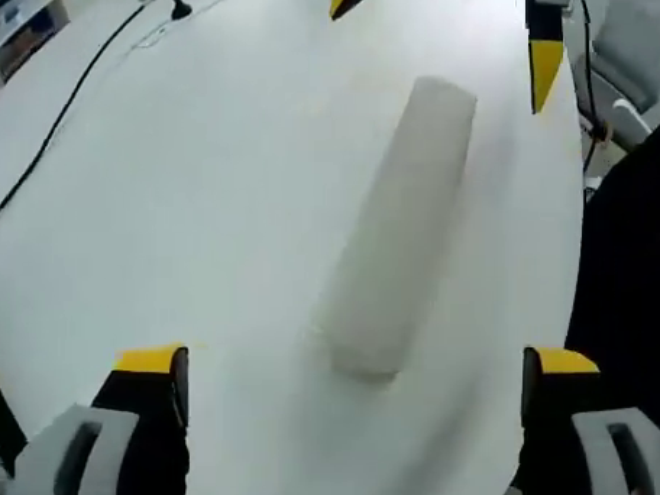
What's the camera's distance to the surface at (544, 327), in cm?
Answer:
About 17.2 cm from the camera.
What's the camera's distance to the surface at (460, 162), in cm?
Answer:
About 22.6 cm from the camera.
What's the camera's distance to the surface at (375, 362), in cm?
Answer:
About 17.2 cm from the camera.
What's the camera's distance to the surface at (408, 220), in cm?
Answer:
About 20.6 cm from the camera.
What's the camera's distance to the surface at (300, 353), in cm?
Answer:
About 17.5 cm from the camera.
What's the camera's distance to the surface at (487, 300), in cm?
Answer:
About 18.3 cm from the camera.
